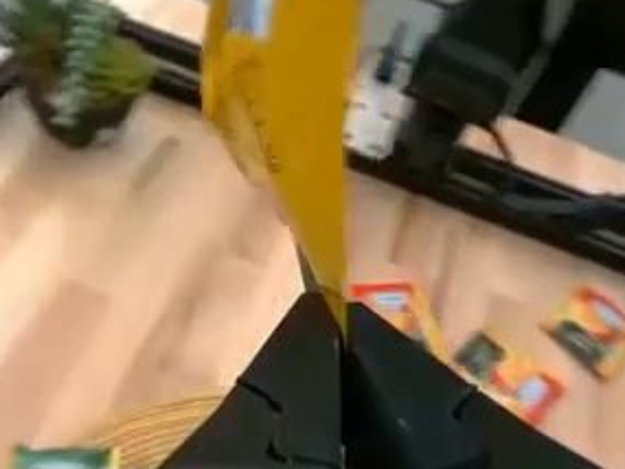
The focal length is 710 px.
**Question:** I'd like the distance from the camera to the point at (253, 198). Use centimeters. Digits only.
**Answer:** 60.3

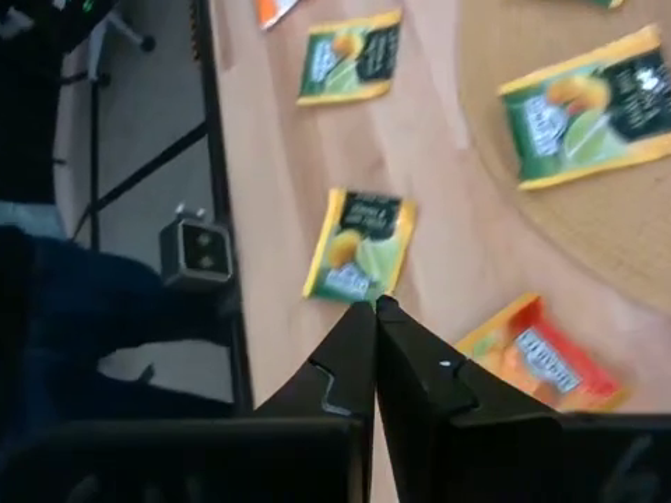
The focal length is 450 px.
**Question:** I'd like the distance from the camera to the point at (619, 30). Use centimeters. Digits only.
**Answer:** 22.9

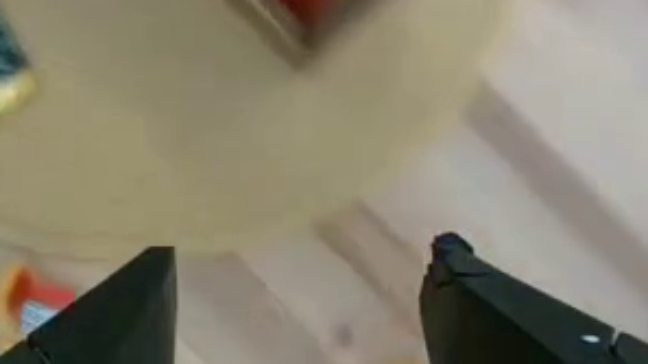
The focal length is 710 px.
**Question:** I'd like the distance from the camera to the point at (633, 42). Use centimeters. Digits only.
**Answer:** 32.2

